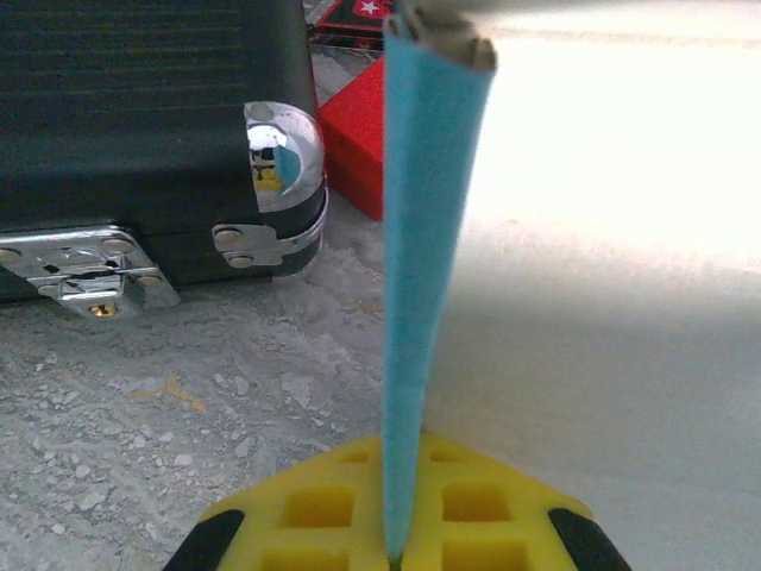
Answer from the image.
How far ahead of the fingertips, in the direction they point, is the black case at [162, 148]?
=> 17 mm
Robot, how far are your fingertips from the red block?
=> 94 mm
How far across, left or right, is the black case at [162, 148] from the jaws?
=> left 42 mm
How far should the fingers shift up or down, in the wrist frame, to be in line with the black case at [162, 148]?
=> up 58 mm
